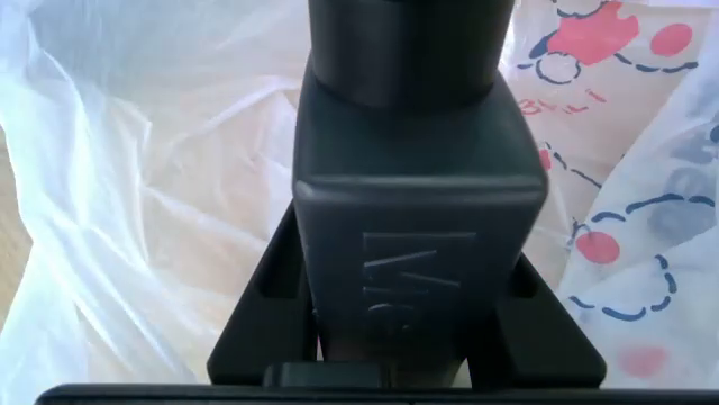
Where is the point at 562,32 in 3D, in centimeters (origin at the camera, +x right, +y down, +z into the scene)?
(11.9, -10.0, 21.4)

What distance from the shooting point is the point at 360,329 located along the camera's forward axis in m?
0.08

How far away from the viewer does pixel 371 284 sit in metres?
0.07

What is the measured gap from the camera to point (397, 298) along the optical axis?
0.235 ft

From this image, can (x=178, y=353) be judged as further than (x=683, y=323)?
Yes

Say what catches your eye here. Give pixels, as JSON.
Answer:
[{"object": "bag", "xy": [134, 192]}, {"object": "bottle", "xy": [416, 225]}]

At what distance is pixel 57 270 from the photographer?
0.700ft

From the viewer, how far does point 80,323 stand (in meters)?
0.19

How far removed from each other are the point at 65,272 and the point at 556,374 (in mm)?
252

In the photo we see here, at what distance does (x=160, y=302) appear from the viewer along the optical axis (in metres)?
0.19

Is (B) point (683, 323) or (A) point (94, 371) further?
(A) point (94, 371)

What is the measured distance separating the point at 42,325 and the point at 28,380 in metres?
0.03

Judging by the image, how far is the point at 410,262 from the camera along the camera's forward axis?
0.06m

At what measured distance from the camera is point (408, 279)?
0.07m

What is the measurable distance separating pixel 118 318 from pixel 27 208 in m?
0.15

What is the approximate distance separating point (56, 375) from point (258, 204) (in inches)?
4.95

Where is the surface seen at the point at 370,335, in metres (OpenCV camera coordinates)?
(0.003, 0.029, 0.081)

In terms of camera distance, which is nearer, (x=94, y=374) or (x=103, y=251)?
(x=94, y=374)
